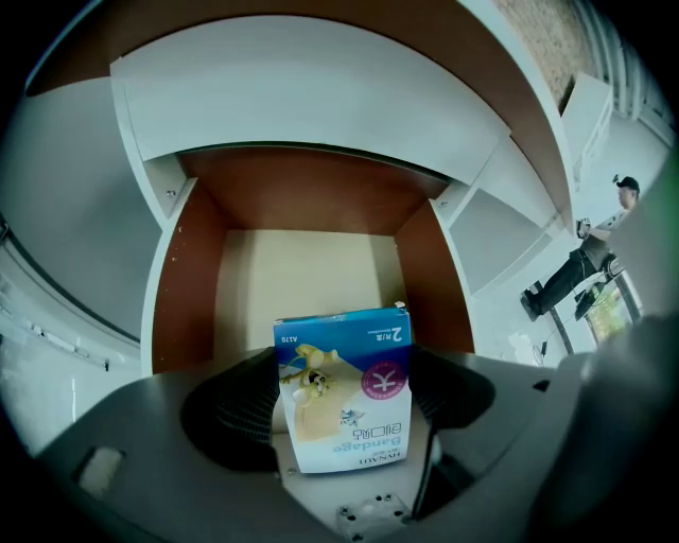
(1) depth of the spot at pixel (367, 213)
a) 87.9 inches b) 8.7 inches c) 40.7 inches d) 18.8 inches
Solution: b) 8.7 inches
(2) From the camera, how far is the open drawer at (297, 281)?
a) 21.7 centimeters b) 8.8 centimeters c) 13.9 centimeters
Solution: a) 21.7 centimeters
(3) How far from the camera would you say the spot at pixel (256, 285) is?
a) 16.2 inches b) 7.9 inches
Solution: b) 7.9 inches
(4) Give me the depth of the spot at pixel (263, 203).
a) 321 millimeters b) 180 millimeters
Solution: b) 180 millimeters
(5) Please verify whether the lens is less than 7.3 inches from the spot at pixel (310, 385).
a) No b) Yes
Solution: b) Yes
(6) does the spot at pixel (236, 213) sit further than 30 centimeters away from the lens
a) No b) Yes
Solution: a) No
